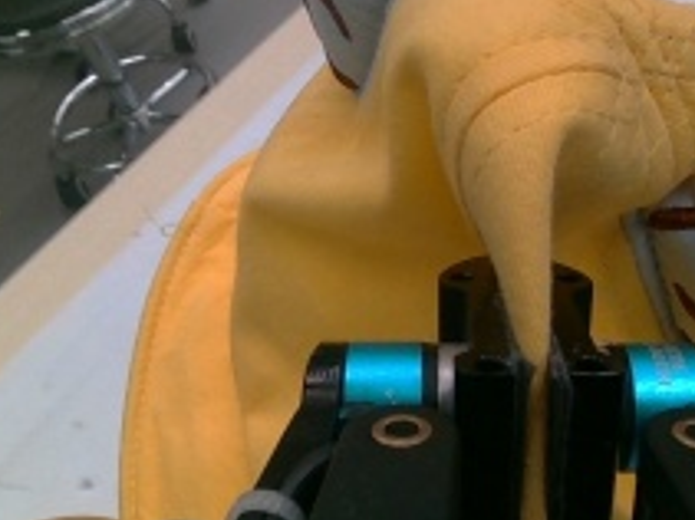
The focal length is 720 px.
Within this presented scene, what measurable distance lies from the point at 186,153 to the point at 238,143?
0.054 m

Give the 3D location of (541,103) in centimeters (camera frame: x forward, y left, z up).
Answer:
(8.8, -2.5, 2.0)

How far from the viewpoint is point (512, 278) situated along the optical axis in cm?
8.8

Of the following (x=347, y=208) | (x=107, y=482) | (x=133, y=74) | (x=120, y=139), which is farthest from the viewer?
(x=133, y=74)

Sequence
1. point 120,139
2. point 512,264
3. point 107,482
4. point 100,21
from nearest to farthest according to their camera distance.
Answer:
point 512,264 < point 107,482 < point 100,21 < point 120,139

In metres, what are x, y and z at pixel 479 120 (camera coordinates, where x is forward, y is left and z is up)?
(0.090, -0.017, 0.018)

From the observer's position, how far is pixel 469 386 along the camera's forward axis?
81 millimetres

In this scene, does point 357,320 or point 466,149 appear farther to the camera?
point 357,320

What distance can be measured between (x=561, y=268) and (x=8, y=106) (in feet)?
6.183

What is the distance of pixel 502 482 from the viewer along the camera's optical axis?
81 millimetres

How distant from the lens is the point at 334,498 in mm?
63

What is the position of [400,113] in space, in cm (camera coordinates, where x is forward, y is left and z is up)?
(10.9, -0.8, 2.2)

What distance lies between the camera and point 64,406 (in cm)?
36.1

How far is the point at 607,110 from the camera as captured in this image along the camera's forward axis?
8.9cm

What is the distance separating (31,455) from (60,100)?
5.048ft

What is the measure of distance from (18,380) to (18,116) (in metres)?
1.523

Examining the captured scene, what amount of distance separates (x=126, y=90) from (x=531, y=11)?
55.62 inches

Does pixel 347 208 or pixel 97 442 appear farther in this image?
pixel 97 442

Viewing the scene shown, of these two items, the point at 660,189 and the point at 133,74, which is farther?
the point at 133,74

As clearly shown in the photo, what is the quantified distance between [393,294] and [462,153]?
0.193ft

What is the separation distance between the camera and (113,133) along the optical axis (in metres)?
1.543

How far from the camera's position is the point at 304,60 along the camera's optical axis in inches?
20.76

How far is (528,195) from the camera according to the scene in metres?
0.087
